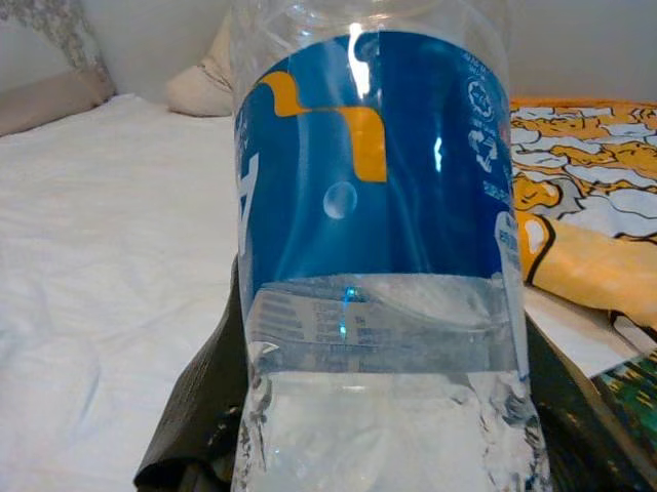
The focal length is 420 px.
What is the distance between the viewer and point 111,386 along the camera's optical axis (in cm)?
29.5

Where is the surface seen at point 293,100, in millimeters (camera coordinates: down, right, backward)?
(-23, -6, -68)

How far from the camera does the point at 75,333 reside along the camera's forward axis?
34.3 cm

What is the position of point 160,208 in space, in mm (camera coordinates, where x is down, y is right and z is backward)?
(-46, -223, -559)

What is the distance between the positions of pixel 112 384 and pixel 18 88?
0.894 m

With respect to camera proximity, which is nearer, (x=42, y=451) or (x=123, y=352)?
(x=42, y=451)

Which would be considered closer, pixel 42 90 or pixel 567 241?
pixel 567 241

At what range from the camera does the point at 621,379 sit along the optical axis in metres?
0.283

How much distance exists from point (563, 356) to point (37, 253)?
0.518 meters

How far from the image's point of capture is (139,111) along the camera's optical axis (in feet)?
3.429

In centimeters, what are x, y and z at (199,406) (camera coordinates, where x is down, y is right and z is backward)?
(2.5, -1.9, -6.4)

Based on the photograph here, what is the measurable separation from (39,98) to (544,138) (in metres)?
1.095

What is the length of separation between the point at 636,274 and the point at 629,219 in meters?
0.208

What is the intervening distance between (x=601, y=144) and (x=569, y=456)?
36.11 inches

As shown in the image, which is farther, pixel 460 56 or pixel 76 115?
pixel 76 115

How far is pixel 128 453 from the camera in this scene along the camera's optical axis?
0.253 meters

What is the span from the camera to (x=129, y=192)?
1.986 feet

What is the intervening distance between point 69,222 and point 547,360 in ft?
1.883

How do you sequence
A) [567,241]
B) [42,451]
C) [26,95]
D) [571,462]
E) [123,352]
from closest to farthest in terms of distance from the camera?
[571,462], [42,451], [123,352], [567,241], [26,95]

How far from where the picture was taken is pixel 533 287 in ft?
1.305

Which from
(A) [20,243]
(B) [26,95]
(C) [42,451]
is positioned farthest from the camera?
(B) [26,95]

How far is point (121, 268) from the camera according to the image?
1.414 feet

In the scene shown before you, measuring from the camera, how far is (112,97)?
3.917ft
